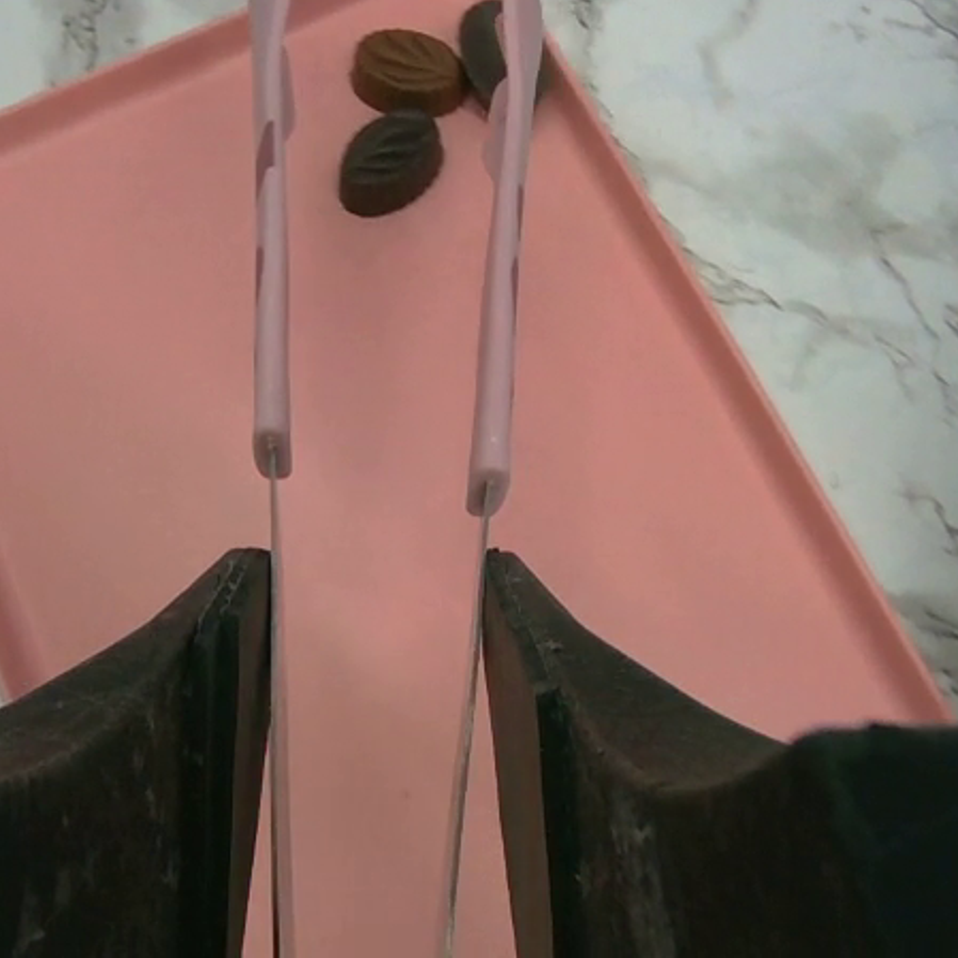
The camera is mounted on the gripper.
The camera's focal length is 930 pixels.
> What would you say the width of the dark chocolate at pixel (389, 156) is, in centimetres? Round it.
3 centimetres
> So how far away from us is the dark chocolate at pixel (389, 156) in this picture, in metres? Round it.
0.27 metres
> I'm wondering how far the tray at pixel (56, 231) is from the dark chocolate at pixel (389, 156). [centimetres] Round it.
10 centimetres
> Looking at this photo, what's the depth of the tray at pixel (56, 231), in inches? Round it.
11 inches
